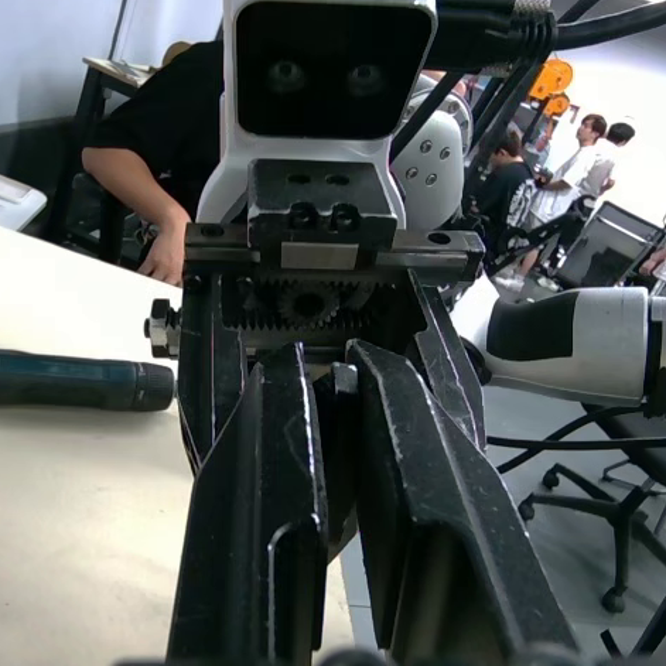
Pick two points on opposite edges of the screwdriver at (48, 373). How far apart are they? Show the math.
Actual size ≈ 3.4 cm
Edge pixels: (47, 404), (50, 356)
Apparent size = √((50 − 47)² + (404 − 356)²) = 48 px
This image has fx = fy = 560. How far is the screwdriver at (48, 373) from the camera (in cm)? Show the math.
Distance = focal length × actual size / apparent size = 560 × 3.4 / 48 = 39.7 cm
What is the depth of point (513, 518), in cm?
6.0
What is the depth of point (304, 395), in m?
0.072
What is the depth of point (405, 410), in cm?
7.1
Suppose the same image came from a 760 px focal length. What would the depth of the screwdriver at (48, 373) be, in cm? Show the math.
Distance = focal length × actual size / apparent size = 760 × 3.4 / 48 = 53.8 cm
